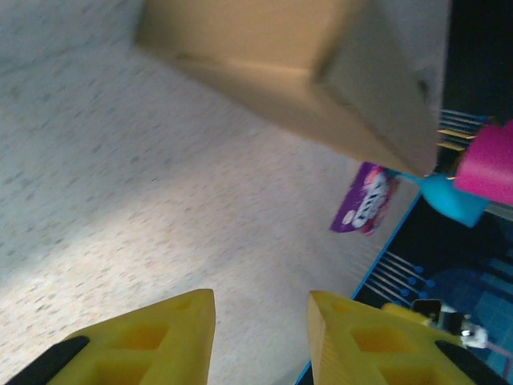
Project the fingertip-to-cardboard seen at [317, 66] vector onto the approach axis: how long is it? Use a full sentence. To be level with the cardboard, the gripper must still advance 0.047 m.
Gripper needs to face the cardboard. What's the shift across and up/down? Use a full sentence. In the plane perpendicular to the gripper's axis, the tool must move to align with the cardboard by 0.019 m to the right and 0.063 m up.
